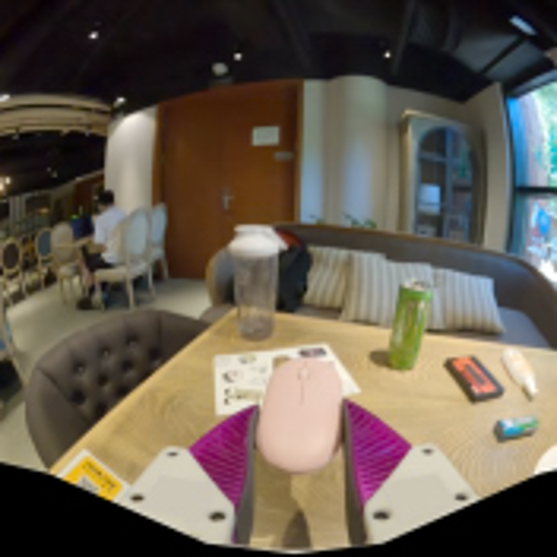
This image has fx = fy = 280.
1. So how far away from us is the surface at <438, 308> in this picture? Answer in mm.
Somewhere near 1066 mm.
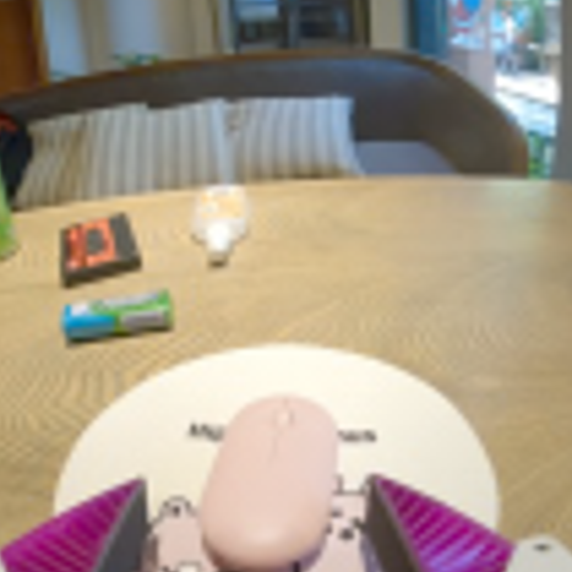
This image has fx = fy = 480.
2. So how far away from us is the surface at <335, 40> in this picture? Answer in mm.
Somewhere near 2535 mm.
